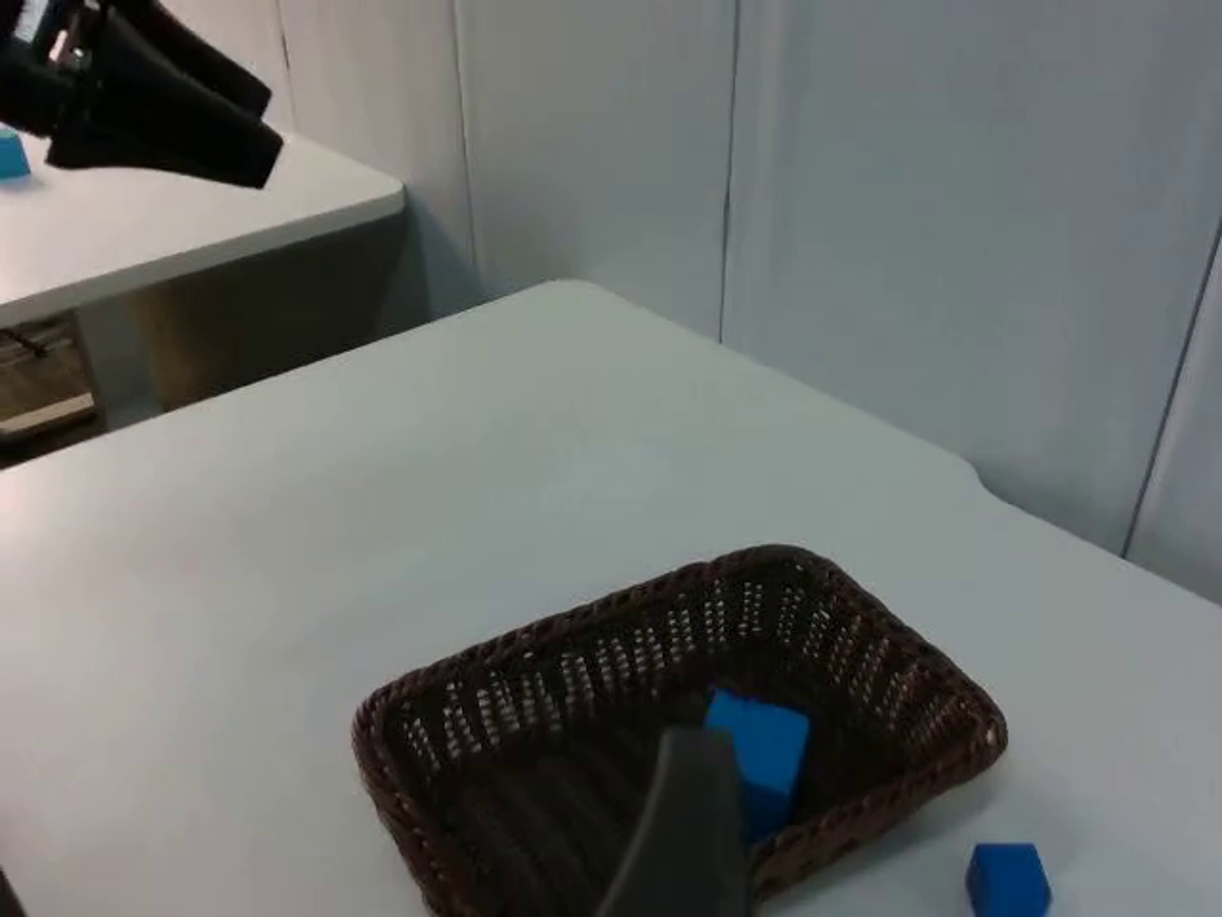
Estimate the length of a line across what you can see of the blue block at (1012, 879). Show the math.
Physical size ~ 3.8 cm
Endpoints: (967, 879), (1047, 879)
Size in the image = 1047 - 967 = 80 px
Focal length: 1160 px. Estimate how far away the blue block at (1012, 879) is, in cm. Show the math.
Depth = focal length * physical size / size in the image = 1160 * 3.8 / 80 = 55.1 cm
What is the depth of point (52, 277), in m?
1.155
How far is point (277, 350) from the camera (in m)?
1.629
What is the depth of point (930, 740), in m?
0.613
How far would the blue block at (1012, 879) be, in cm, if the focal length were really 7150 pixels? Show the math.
Depth = focal length * physical size / size in the image = 7150 * 3.8 / 80 = 339.6 cm
